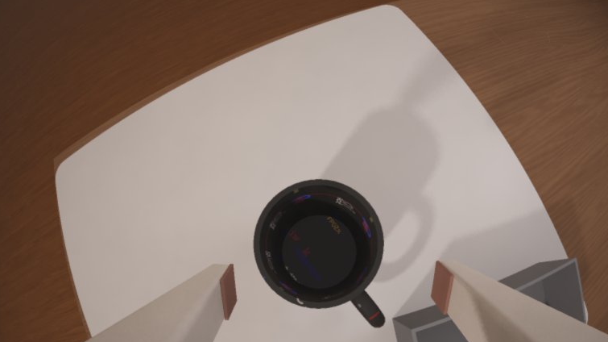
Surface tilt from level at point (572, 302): 90 degrees
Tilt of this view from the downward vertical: 20 degrees
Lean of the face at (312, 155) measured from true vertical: 90 degrees
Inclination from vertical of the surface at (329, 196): 1 degree
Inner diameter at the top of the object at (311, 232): 0.066 meters
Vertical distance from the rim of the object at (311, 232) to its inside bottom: 0.070 meters
